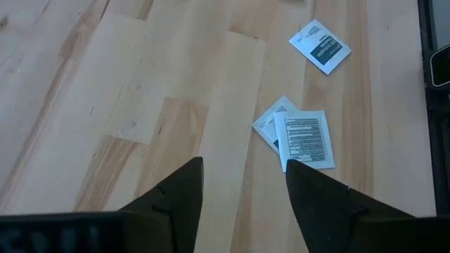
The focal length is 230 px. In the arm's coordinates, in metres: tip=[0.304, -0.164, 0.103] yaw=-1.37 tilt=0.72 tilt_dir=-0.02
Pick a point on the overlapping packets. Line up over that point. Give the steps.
Overlapping packets: pixel (299, 137)
Going straight down, the gripper lands at: (218, 188)
Offset right in the image ~ 0.076 m
Offset up in the image ~ 0.047 m
Image right, in the arm's axes = (cos(yaw), sin(yaw)) = (cos(-1.37), sin(-1.37)) = (0.199, -0.980)
Image up, in the arm's axes = (-sin(yaw), cos(yaw)) = (0.980, 0.199)
Move = offset right * image right + offset up * image up = 0.076 * (0.199, -0.980) + 0.047 * (0.980, 0.199) = (0.061, -0.065) m
Goal = tip + move = (0.304, -0.164) + (0.061, -0.065) = (0.365, -0.229) m
Distance to move = sqrt(0.061**2 + (-0.065)**2) = 0.089 m
Already lined up (within 0.02 m)? 0.089 >= 0.02, so no
